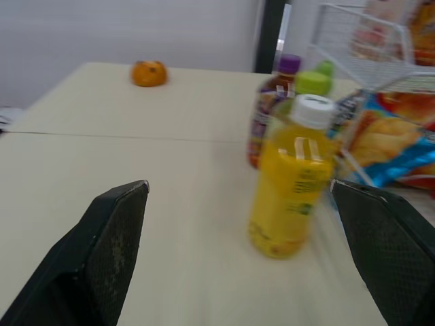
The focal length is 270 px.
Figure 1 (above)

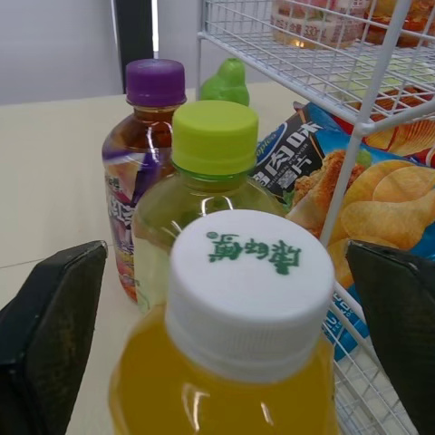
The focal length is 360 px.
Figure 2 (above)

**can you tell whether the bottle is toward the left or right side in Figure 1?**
right

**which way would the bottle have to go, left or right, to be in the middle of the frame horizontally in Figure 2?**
right

